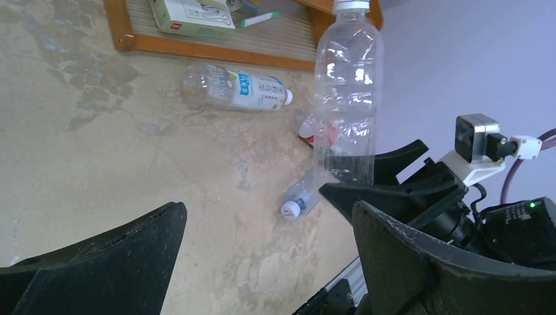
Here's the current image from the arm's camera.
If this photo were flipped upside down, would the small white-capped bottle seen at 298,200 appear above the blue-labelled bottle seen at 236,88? Yes
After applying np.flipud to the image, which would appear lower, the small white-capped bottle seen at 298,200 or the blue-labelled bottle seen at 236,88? The blue-labelled bottle
